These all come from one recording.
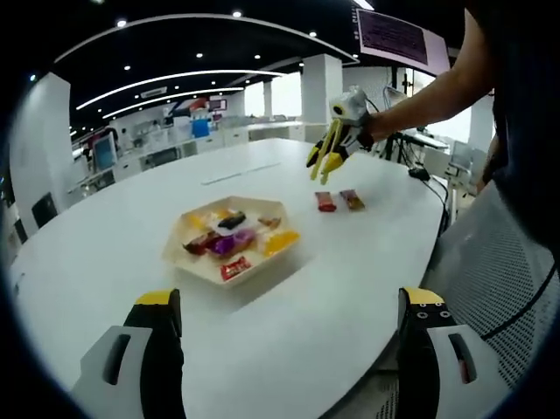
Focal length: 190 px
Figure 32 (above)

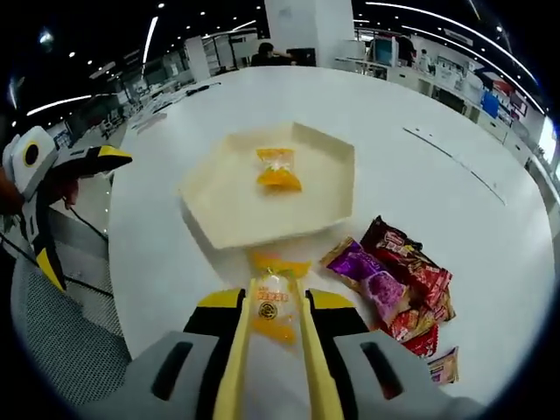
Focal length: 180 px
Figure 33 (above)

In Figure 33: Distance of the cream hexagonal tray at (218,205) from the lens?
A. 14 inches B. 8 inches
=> B
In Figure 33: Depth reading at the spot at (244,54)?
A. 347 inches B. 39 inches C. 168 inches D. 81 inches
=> C
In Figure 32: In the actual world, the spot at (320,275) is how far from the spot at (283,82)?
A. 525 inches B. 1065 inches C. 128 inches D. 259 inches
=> D
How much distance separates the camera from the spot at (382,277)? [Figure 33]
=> 5 inches
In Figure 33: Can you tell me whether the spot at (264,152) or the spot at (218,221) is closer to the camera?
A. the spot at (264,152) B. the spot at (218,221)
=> B
